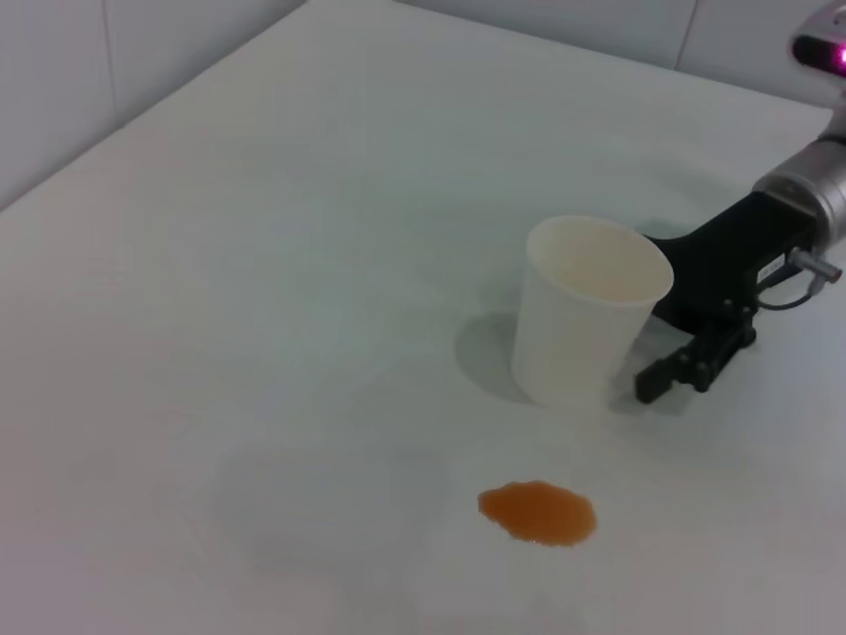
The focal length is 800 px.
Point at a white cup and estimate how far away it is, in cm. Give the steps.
Pixel: (598, 277)
Endpoints: (581, 406), (605, 221)
Apparent size = √((605 - 581)² + (406 - 221)²) = 187 px
Physical size ≈ 9.7 cm
Depth = focal length · physical size / apparent size = 800 · 9.7 / 187 = 41.5 cm
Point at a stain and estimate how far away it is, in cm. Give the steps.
Pixel: (538, 512)
Endpoints: (478, 498), (597, 526)
Apparent size = √((597 - 478)² + (526 - 498)²) = 122 px
Physical size ≈ 5.5 cm
Depth = focal length · physical size / apparent size = 800 · 5.5 / 122 = 36.1 cm
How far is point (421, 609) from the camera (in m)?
0.322
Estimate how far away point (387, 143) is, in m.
0.611
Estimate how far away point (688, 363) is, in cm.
41.0
